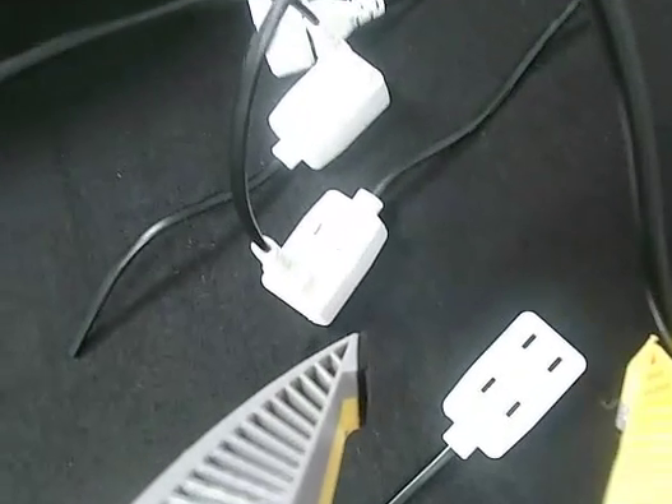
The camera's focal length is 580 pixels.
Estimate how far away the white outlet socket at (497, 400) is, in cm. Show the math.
True size ≈ 5.7 cm
Endpoints: (453, 449), (559, 335)
Apparent size = √((559 − 453)² + (449 − 335)²) = 156 px
Depth = focal length × true size ÷ apparent size = 580 × 5.7 ÷ 156 = 21.2 cm
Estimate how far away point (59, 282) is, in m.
0.26
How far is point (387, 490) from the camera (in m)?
0.22
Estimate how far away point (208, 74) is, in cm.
28.3
